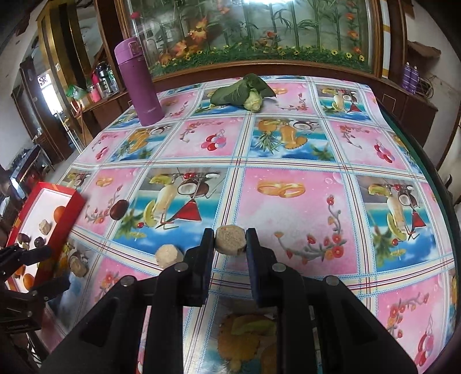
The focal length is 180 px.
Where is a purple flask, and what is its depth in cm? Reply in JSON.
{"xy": [130, 57], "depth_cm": 25.0}
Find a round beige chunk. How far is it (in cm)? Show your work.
Location: (229, 240)
Edge pixels: (230, 224), (230, 255)
Apparent size = 255 − 224 = 31 px
Real size ≈ 2.2 cm
Depth = focal length × real size / apparent size = 180 × 2.2 / 31 = 12.8 cm
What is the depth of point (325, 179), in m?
0.192
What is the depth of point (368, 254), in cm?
12.3
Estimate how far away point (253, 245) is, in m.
0.099
